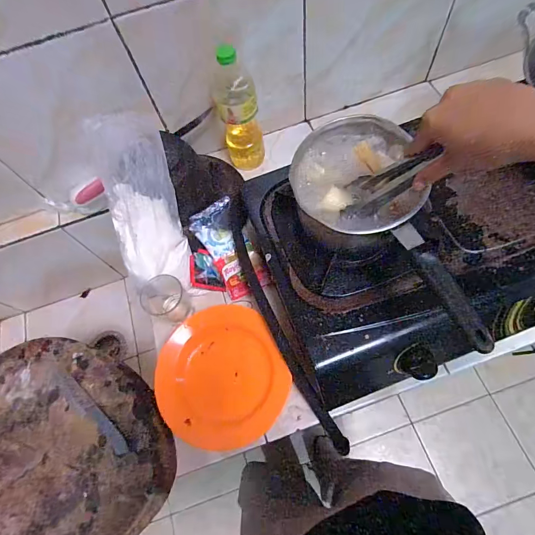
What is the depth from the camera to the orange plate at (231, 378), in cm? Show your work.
Edges: (222, 304), (222, 452)
Actual size across the view ≈ 23.5 cm
Size in the image = 452 - 304 = 148 px
Focal length ≈ 330 px
Distance from the camera = focal length * actual size / size in the image = 330 * 23.5 / 148 = 52.4 cm
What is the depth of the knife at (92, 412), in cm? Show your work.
Edges: (55, 373), (128, 453)
Actual size across the view ≈ 16.1 cm
Size in the image = sqrt((128 - 55)^2 + (453 - 373)^2) = 108 px
Distance from the camera = focal length * actual size / size in the image = 330 * 16.1 / 108 = 49.2 cm
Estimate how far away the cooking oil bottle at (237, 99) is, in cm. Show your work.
Edges: (223, 43), (249, 170)
Actual size across the view ≈ 23.8 cm
Size in the image = sqrt((249 - 223)^2 + (170 - 43)^2) = 130 px
Distance from the camera = focal length * actual size / size in the image = 330 * 23.8 / 130 = 60.4 cm
